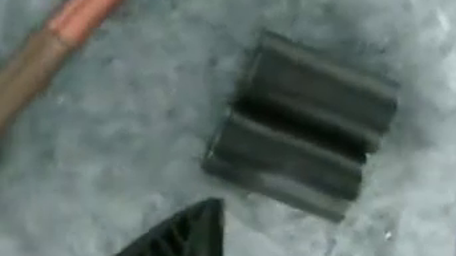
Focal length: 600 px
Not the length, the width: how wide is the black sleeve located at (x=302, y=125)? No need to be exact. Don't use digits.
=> three centimetres
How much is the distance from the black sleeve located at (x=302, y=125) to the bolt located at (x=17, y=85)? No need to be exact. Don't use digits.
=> six centimetres
